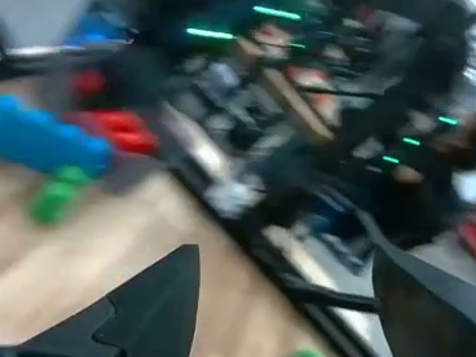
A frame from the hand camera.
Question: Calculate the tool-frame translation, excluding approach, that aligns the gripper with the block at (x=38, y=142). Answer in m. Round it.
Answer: Move the gripper 0.23 metres to the left and 0.04 metres down.

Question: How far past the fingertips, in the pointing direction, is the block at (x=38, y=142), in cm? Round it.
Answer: 33 centimetres more.

